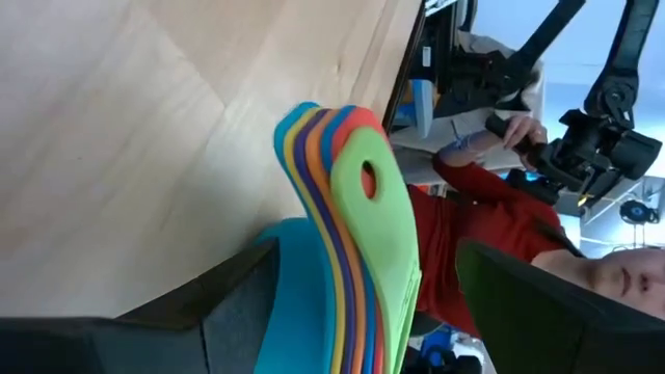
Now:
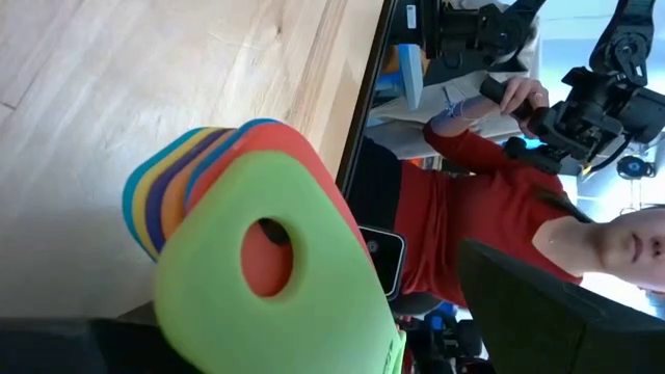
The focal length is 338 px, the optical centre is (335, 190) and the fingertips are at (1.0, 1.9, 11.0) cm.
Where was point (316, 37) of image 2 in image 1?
[360, 71]
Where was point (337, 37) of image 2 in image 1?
[373, 71]
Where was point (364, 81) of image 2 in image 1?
[387, 108]
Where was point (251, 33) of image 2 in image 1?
[323, 70]
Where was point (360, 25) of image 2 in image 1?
[390, 61]
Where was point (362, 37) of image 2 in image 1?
[390, 72]
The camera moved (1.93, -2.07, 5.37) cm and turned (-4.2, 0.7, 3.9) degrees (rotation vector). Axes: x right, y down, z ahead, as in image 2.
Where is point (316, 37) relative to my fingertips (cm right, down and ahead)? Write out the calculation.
In image 1: (360, 71)
Lens distortion: small
With the camera's turn undone = (360, 71) rotated by (4.2, -0.7, -3.9) degrees = (347, 41)
Parallax in x = 347 - 316 = 31 px
Pixels from centre = 347 - 335 = 12 px
Depth = (focal length · move right - pixels from centre · move ahead) / parallax = (338 · 1.93 - 12 · 5.37) / 31 = (652.34 - 64.44) / 31 = 587.9 / 31 = 19.0 cm
Right of the camera = (x - centre x) · depth / focal length = (316 - 335) · 19.0 / 338 = -1.1 cm
Down from the camera = (y - centre y) · depth / focal length = (37 - 190) · 19.0 / 338 = -8.6 cm
Offset = (right, down, depth) - fingertips = (-1.1, -8.6, 19.0) - (1.0, 1.9, 11.0) = (-2.1, -10.5, 8.0) cm
Would the fingertips close on that exact spot? no
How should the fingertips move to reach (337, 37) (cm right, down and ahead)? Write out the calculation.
In image 1: (373, 71)
Lens distortion: small
With the camera's turn undone = (373, 71) rotated by (4.2, -0.7, -3.9) degrees = (361, 40)
Parallax in x = 361 - 337 = 24 px
Pixels from centre = 361 - 335 = 26 px
Depth = (focal length · move right - pixels from centre · move ahead) / parallax = (338 · 1.93 - 26 · 5.37) / 24 = (652.34 - 139.62) / 24 = 512.72 / 24 = 21.4 cm
Right of the camera = (x - centre x) · depth / focal length = (337 - 335) · 21.4 / 338 = 0.1 cm
Down from the camera = (y - centre y) · depth / focal length = (37 - 190) · 21.4 / 338 = -9.7 cm
Offset = (right, down, depth) - fingertips = (0.1, -9.7, 21.4) - (1.0, 1.9, 11.0) = (-0.9, -11.6, 10.4) cm
Would the fingertips close on that exact spot? no
